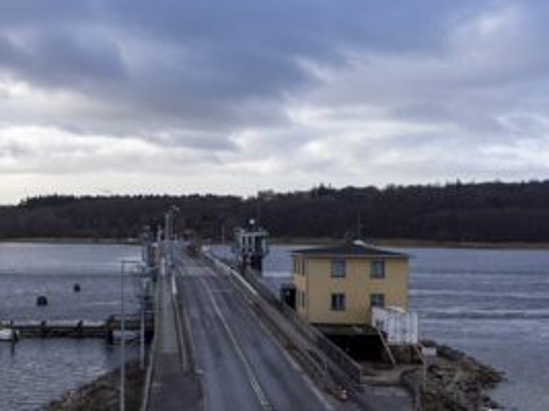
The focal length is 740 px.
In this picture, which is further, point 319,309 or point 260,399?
point 319,309

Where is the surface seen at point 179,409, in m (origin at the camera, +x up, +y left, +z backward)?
(-8.71, 4.01, -31.15)

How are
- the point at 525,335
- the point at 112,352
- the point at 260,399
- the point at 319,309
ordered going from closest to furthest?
the point at 260,399 < the point at 319,309 < the point at 112,352 < the point at 525,335

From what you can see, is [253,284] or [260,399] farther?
[253,284]

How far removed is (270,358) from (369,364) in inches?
217

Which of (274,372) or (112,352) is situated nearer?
(274,372)

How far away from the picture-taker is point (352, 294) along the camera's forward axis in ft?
161

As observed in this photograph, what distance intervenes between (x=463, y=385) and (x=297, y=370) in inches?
516

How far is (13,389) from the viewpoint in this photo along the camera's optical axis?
49.2 meters

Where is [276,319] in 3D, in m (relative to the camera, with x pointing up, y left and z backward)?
(-8.29, -0.01, -54.40)

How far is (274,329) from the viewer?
2038 inches

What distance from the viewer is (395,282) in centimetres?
4936

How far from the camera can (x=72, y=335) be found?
71370mm

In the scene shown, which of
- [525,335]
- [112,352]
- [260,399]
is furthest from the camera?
[525,335]

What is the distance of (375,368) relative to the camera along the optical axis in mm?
41754

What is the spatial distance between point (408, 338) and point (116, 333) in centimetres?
3552

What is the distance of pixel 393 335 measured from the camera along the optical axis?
145ft

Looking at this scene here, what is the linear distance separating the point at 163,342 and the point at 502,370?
26295mm

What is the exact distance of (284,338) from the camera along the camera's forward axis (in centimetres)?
4851

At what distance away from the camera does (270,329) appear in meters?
52.0

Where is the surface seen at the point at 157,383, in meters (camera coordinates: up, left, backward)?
(-8.81, 5.76, -36.07)

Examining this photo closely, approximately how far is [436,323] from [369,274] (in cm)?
3742

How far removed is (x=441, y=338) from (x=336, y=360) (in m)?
36.0
